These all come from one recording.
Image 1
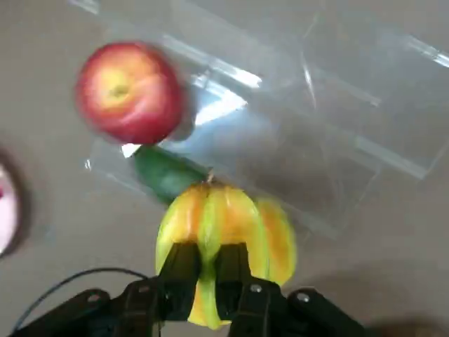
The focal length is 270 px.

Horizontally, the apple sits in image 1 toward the left.
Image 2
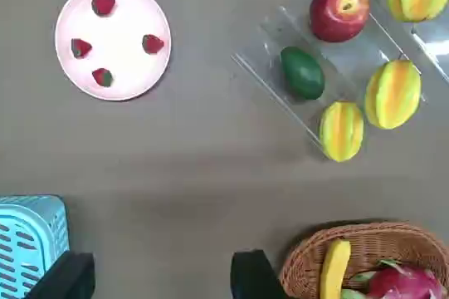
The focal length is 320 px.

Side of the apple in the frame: right.
